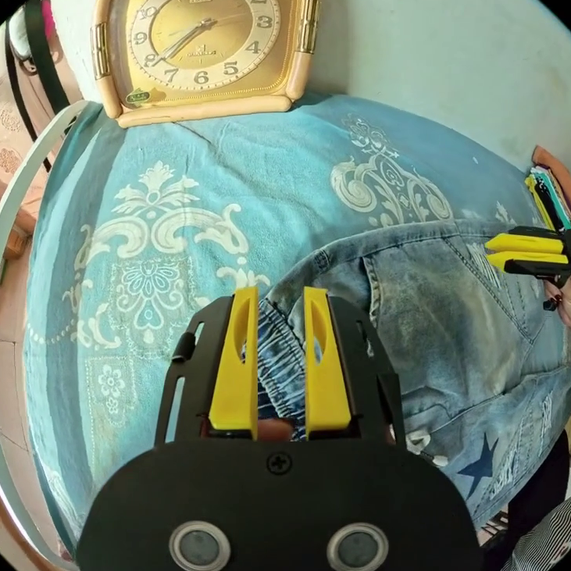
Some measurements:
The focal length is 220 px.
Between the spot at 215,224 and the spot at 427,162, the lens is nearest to the spot at 215,224.
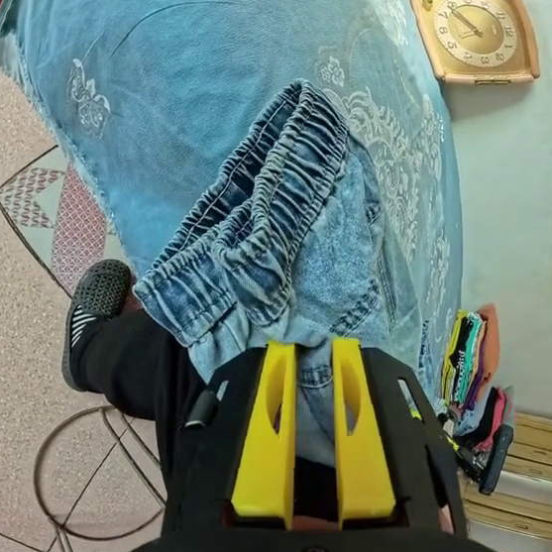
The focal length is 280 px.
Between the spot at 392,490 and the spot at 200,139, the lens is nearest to the spot at 392,490.
